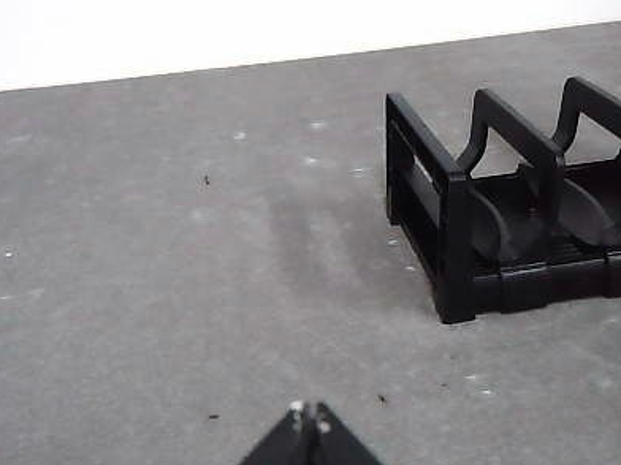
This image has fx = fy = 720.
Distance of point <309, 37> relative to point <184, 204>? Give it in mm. 354
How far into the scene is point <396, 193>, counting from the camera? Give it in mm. 429
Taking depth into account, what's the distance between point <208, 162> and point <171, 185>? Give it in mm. 44
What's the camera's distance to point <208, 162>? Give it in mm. 541
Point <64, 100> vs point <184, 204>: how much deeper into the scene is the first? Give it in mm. 213
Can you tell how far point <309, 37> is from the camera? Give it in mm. 770
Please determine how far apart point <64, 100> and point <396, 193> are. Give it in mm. 401
